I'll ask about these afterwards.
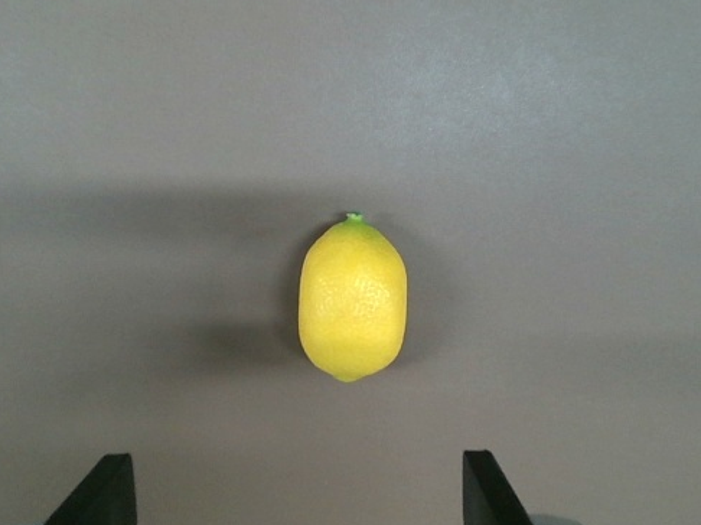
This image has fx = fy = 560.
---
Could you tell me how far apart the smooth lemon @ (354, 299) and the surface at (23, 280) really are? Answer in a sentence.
Measured in 3D, the distance from the smooth lemon @ (354, 299) to the surface at (23, 280) is 216 millimetres.
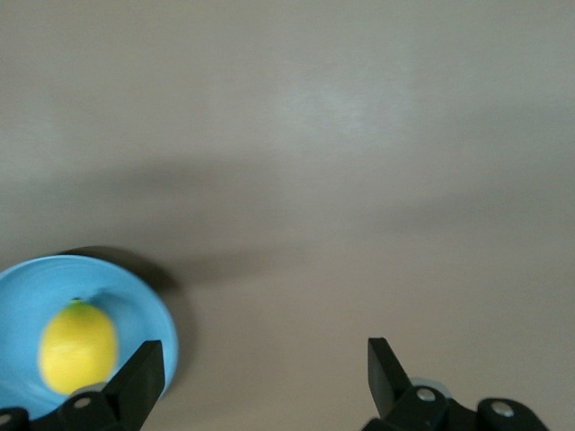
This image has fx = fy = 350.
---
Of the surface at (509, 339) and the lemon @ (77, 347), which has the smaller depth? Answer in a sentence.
Of the two, the surface at (509, 339) and the lemon @ (77, 347), the one nearest the camera is the lemon @ (77, 347).
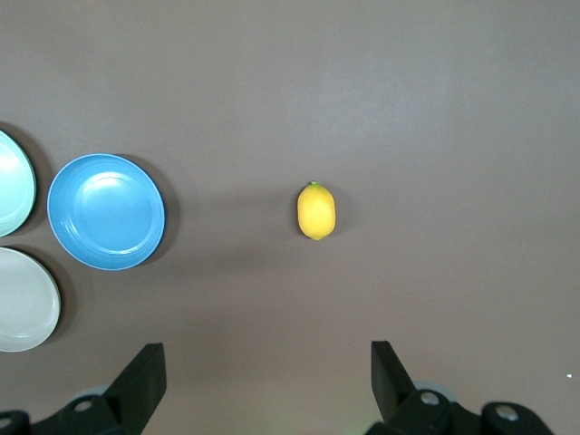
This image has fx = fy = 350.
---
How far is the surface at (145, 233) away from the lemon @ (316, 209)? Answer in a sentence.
The lemon @ (316, 209) lies at a distance from the surface at (145, 233) of about 301 millimetres.
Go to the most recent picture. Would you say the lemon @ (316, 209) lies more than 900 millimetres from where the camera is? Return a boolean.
False
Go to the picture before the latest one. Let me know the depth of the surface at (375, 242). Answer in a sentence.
Seen from the camera, the surface at (375, 242) lies at a depth of 387 millimetres.
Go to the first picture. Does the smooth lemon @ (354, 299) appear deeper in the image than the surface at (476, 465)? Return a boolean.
True
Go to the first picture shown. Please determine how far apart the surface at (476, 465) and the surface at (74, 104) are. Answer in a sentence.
The vector from the surface at (476, 465) to the surface at (74, 104) has a length of 304 millimetres.
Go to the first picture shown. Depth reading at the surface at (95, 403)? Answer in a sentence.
The distance from the camera to the surface at (95, 403) is 362 millimetres.
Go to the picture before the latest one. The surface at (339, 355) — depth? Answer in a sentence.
The estimated depth of the surface at (339, 355) from the camera is 411 millimetres.
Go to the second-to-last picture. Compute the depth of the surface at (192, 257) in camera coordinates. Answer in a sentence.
From where the picture was taken, the surface at (192, 257) is about 370 millimetres away.
